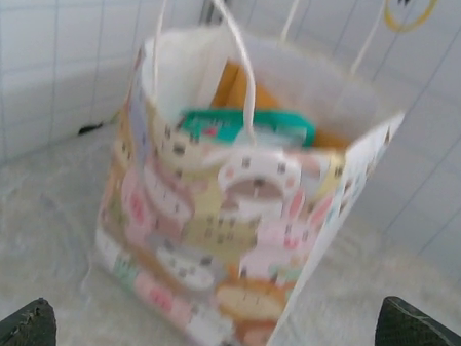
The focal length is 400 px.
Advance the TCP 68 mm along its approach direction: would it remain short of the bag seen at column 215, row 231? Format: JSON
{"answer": true}
